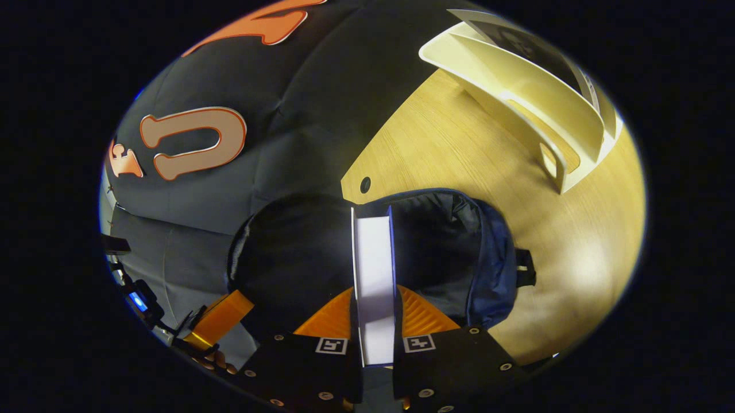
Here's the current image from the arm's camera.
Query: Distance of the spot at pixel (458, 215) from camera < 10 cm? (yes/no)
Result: No
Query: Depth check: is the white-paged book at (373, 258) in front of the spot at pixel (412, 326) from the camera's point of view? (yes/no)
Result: No
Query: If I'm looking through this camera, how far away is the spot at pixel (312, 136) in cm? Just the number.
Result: 45
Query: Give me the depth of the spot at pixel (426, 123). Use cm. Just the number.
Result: 37
